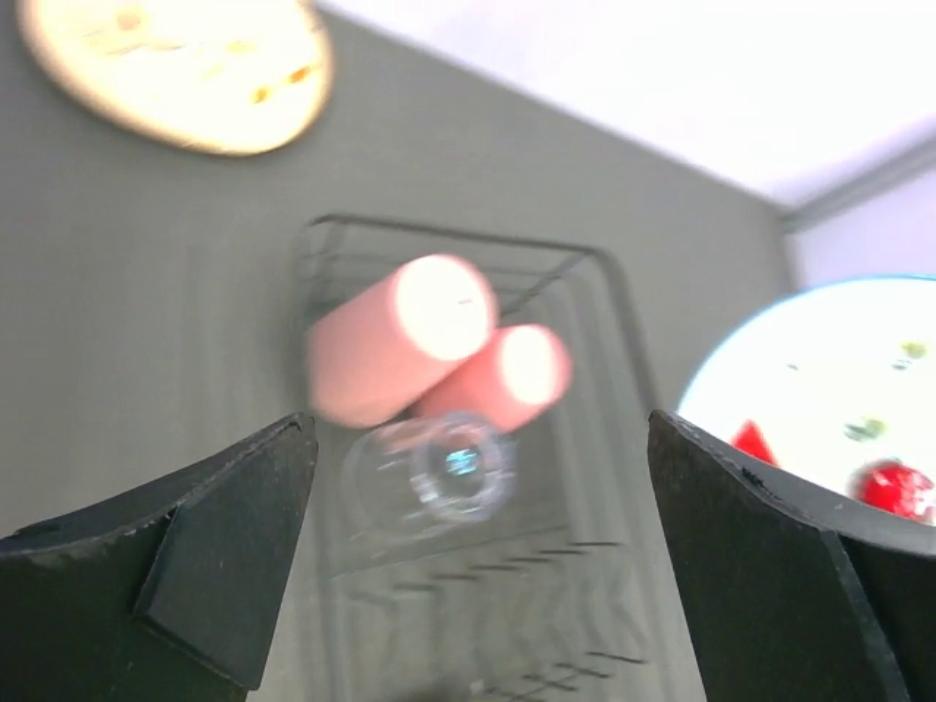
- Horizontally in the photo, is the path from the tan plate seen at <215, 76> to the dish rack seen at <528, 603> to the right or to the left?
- Right
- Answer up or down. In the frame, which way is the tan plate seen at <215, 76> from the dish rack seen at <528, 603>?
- Up
